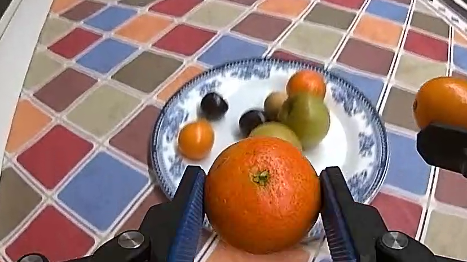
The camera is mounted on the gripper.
Jaw opening for the large bright orange @ 261,191?
The large bright orange @ 261,191 is roughly 3.7 cm across.
farther from camera: the large bright orange @ 261,191 or the blue-patterned plate?
Of the large bright orange @ 261,191 and the blue-patterned plate, the more distant from the viewpoint is the blue-patterned plate.
how far away is the large bright orange @ 261,191 from the blue-patterned plate @ 355,143
Straight-line distance, the blue-patterned plate @ 355,143 to the large bright orange @ 261,191: 22.9 cm.
